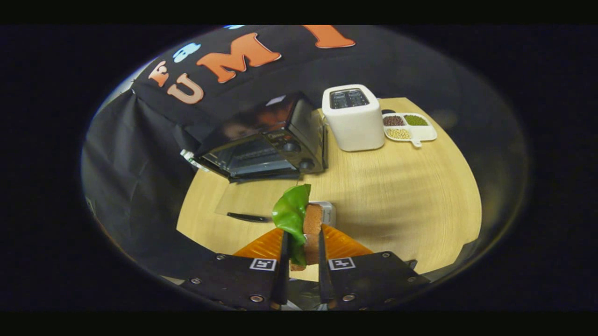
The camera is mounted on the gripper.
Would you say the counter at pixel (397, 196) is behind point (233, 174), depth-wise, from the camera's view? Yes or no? no
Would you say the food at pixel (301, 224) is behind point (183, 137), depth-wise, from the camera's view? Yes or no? no
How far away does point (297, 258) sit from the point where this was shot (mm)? ~120 millimeters
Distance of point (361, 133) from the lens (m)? ~0.331 meters
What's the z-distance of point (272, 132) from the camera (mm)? ~265 millimeters
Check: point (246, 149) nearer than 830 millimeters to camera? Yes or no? yes
